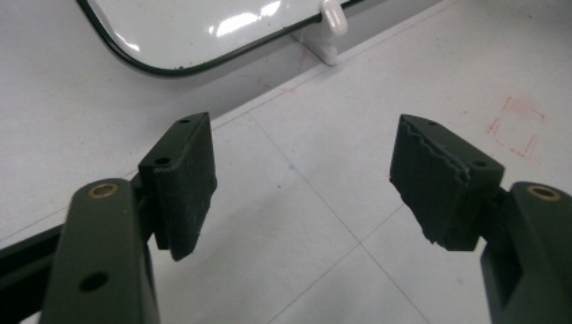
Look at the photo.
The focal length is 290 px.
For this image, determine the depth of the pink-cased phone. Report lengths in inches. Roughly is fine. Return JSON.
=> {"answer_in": null}
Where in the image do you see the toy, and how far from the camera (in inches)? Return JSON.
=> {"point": null, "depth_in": null}
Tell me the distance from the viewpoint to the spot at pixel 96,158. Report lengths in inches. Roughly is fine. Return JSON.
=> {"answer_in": 6}
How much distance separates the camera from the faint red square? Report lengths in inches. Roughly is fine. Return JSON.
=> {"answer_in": 7}
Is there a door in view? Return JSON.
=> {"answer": false}
